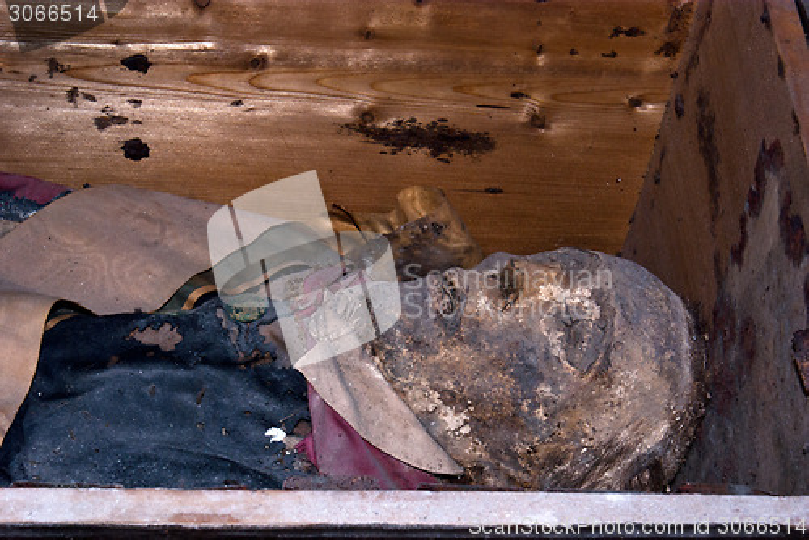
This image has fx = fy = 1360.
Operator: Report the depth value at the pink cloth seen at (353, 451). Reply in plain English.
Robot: The depth is 93.6 cm.
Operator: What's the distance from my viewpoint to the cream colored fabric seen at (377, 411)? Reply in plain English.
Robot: 93.5 cm.
